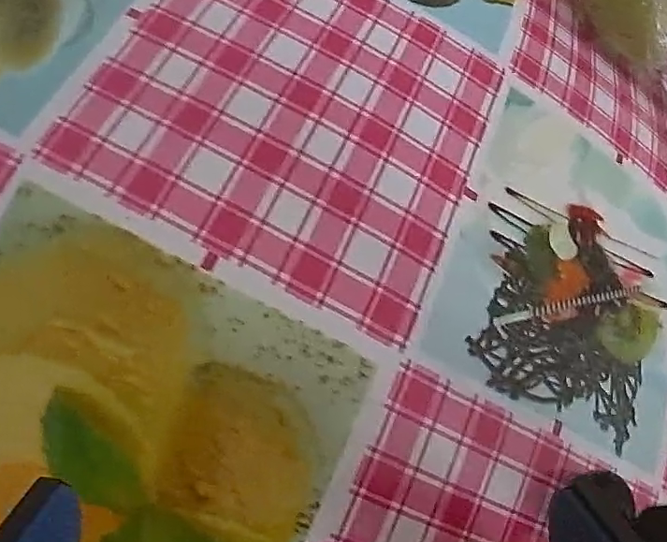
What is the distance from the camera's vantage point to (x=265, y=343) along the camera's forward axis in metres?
0.15

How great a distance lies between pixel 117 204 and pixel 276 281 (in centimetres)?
4.8

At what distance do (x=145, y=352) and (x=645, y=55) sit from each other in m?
0.24

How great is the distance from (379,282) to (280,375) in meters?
0.04

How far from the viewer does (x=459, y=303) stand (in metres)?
0.17

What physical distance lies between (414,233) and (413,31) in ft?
0.27

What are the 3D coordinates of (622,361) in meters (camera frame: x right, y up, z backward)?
(0.107, -0.032, -0.191)

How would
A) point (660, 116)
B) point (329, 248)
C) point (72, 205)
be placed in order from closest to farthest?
point (72, 205) → point (329, 248) → point (660, 116)

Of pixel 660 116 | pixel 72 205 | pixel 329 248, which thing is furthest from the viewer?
pixel 660 116

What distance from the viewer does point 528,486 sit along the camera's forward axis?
164 millimetres

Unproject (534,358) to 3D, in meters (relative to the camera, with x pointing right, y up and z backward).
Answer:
(0.066, -0.028, -0.178)

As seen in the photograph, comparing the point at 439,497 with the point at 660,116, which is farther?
the point at 660,116

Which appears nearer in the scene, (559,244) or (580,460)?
(580,460)

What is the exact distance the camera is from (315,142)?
17.3 cm

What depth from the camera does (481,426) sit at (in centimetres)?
16.4

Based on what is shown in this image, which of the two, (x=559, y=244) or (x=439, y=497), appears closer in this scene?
(x=439, y=497)

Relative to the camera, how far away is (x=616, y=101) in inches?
9.07

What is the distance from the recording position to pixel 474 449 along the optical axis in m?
0.16

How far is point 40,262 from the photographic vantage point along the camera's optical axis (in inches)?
5.35

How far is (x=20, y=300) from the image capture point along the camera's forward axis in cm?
13.2

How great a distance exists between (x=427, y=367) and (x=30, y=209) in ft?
0.39

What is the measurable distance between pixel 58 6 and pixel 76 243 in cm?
8.5

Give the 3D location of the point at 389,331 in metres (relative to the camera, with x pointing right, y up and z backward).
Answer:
(0.016, -0.017, -0.163)
